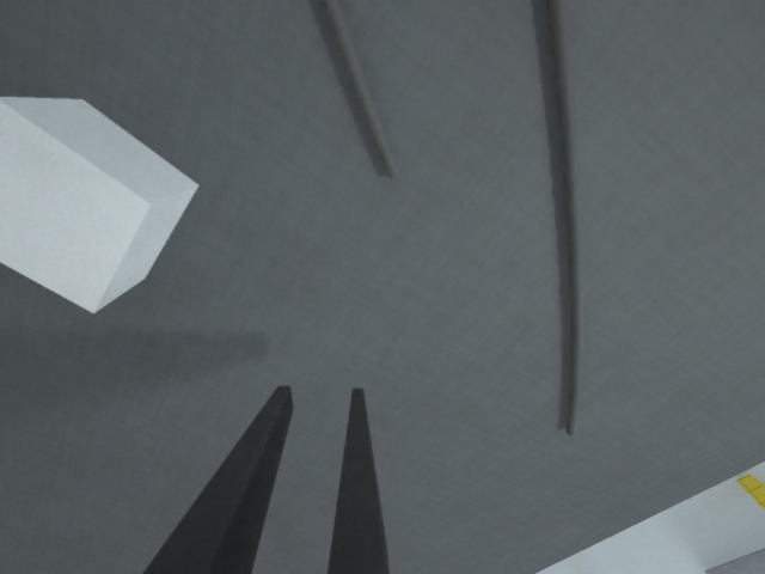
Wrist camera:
If the end effector wanted to touch the block, how should it shift along each of its own axes? In centimetres, please. Roughly is fine. Answer: Left by 6 cm / up by 6 cm / forward by 1 cm
How much should the end effector move right or left, up or down, and forward or back to get to the point at (422, 551)? In centimetres, please. Roughly is fine. Answer: Right by 4 cm / down by 17 cm / forward by 3 cm
Say whether I should move up or down, in my camera's view, to point at the point at (155, 446). Answer: Down
I need to line up with the point at (155, 446). How far sideways? In centimetres, please. Roughly is fine. Answer: Left by 10 cm
which way to nudge the arm for the point at (708, 62), left or right Answer: Right
distance camera the point at (708, 62)
In centimetres, please. Roughly is fine. Answer: About 8 cm
How far is it, along the gripper's heading, from the fingertips to the point at (155, 446)? In centimetres, please. Roughly is fine. Answer: About 3 cm
